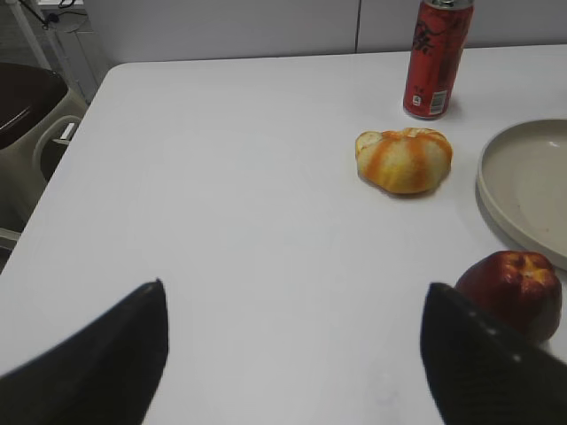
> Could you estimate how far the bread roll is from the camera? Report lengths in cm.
around 44.7 centimetres
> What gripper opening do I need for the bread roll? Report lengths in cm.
around 10.0 centimetres
